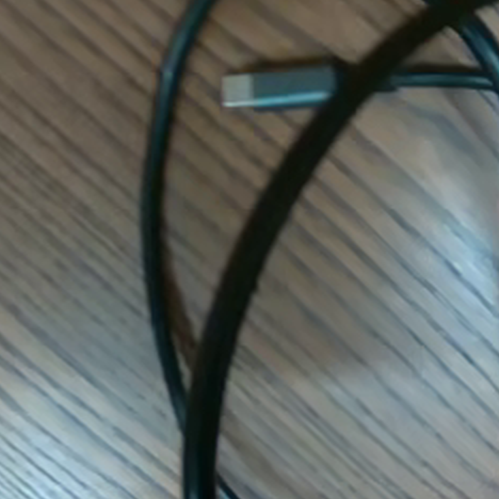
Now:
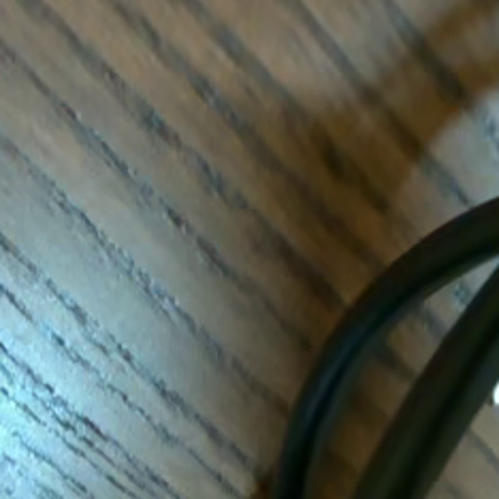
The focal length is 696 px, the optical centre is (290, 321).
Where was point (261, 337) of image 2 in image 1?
[77, 81]
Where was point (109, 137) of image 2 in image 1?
out of view
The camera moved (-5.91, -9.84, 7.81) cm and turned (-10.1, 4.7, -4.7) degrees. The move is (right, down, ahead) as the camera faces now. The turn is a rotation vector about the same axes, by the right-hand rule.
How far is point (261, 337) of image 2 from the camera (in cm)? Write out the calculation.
In image 1: (77, 81)
Lens distortion: small
With the camera's turn undone = (77, 81) rotated by (10.1, -4.7, 4.7) degrees = (20, -99)
Disparity in y = -99 - 337 = -436 px
Pixels from centre = -99 - 321 = -420 px
Depth = (focal length × move down - pixels from centre × move ahead) / disparity = (696 × (-9.84) - (-420) × 7.81) / (-436) = (-6848.64 - (-3280.2)) / (-436) = -3568.44 / (-436) = 8.2 cm
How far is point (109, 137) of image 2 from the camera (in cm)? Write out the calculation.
In image 1: out of view, so can't triangulate
Depth ≈ 7.2 cm
